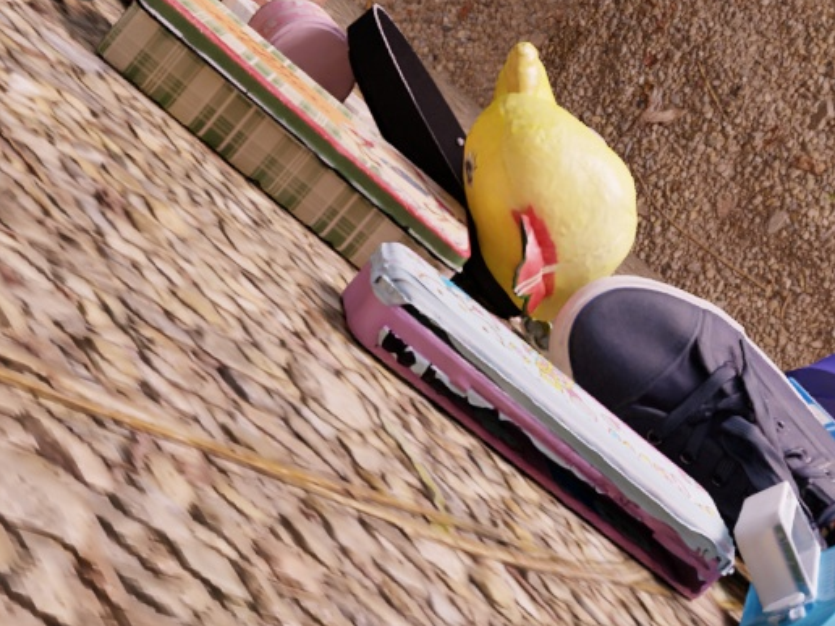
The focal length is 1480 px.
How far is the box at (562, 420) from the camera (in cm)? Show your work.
Edges: (358, 275), (732, 570)
Real size ≈ 21.4 cm
Size in pixels = √((732 − 358)² + (570 − 275)²) = 476 px
Depth = focal length × real size ÷ size in pixels = 1480 × 21.4 ÷ 476 = 66.5 cm
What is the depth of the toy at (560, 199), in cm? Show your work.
Edges: (497, 76), (632, 250)
Real size ≈ 12.7 cm
Size in pixels = √((632 − 497)² + (250 − 76)²) = 220 px
Depth = focal length × real size ÷ size in pixels = 1480 × 12.7 ÷ 220 = 85.4 cm
